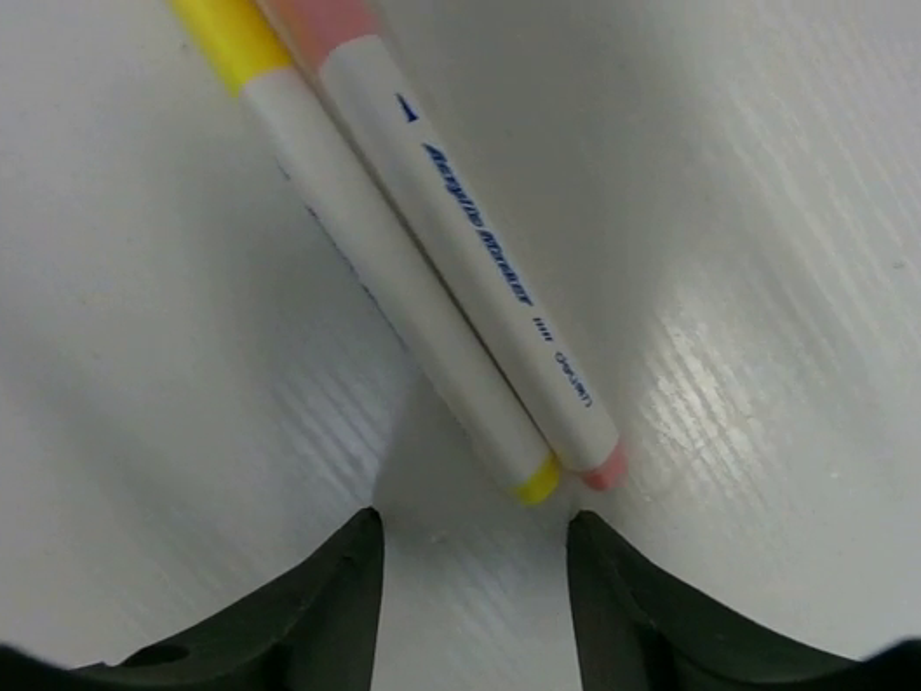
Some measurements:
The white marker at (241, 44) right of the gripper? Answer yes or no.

No

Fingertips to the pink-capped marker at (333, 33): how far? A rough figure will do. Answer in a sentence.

The pink-capped marker at (333, 33) sits 4 inches from the gripper's fingertips.

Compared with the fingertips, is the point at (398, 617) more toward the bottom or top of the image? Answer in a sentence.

The point at (398, 617) is nearer the bottom of the image than the fingertips.

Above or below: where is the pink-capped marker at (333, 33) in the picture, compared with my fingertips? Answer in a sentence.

In the picture, the pink-capped marker at (333, 33) is above the fingertips.

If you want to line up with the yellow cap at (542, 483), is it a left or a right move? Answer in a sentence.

To reach the yellow cap at (542, 483), the hand has to go right.

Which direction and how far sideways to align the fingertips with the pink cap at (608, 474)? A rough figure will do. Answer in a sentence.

The horizontal offset in the image from the tool tip to the pink cap at (608, 474) is 1 inch right.

